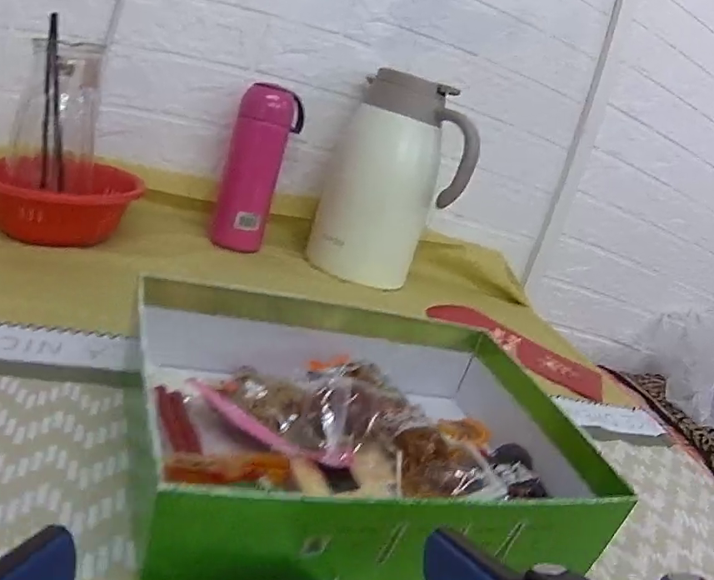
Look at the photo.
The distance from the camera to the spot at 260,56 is 71 cm.
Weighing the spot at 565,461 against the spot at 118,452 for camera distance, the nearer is the spot at 118,452.
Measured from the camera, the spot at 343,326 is 45 cm away.
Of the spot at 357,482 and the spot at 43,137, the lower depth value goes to the spot at 357,482.
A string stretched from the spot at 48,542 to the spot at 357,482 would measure 23 cm.
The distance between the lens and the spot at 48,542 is 11 cm.
